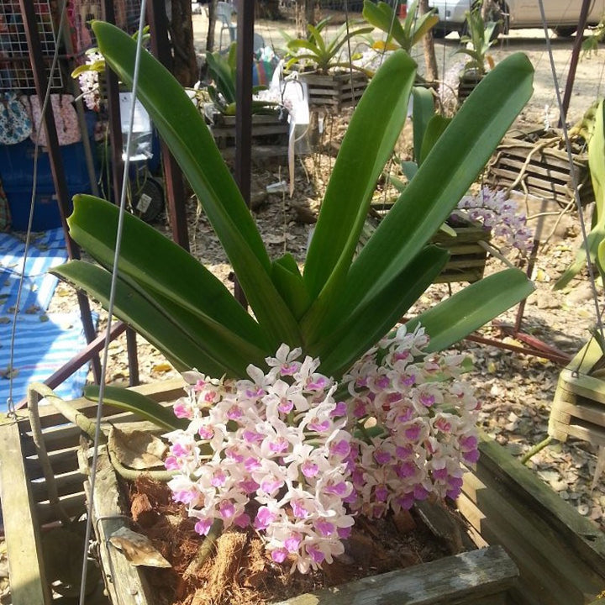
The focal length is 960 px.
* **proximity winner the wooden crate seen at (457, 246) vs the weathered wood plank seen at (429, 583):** weathered wood plank
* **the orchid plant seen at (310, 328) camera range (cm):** 85.0
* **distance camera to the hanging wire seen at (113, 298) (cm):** 69.7
